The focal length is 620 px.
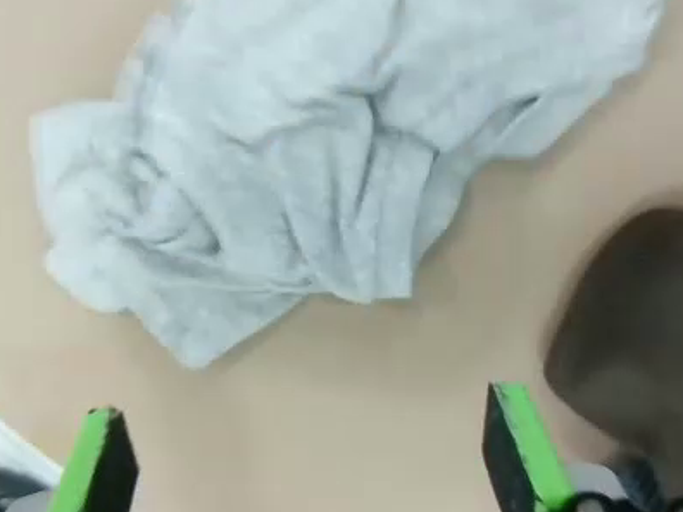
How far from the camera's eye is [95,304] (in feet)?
1.114

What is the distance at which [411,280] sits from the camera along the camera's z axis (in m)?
0.305

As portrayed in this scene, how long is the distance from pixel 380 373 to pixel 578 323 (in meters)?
0.115

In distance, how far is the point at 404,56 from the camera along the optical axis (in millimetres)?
263

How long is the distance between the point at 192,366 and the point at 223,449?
2.79 inches

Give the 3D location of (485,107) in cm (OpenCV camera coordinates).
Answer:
(6.5, -6.7, 27.4)

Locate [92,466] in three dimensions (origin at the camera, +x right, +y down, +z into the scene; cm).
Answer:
(-4.9, 4.1, 11.2)

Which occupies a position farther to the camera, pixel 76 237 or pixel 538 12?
pixel 76 237

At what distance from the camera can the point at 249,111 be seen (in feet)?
0.913

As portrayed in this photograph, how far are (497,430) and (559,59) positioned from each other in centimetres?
20.0

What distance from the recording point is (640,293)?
26.9 cm

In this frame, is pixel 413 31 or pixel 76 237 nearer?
pixel 413 31

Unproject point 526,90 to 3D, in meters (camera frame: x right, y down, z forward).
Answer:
(0.085, -0.076, 0.273)

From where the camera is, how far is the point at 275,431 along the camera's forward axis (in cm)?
37.6

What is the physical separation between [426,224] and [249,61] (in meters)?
0.116

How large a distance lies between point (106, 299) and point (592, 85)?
28.0cm

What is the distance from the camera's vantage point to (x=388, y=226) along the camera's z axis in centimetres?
29.4

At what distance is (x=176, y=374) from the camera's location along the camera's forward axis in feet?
1.204

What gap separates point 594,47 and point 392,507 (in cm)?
30.5

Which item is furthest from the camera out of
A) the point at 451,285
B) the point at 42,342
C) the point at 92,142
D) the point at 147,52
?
the point at 42,342

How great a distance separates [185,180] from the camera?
0.281m

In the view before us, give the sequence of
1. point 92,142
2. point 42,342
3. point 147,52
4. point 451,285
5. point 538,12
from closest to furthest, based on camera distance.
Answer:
1. point 538,12
2. point 147,52
3. point 92,142
4. point 451,285
5. point 42,342
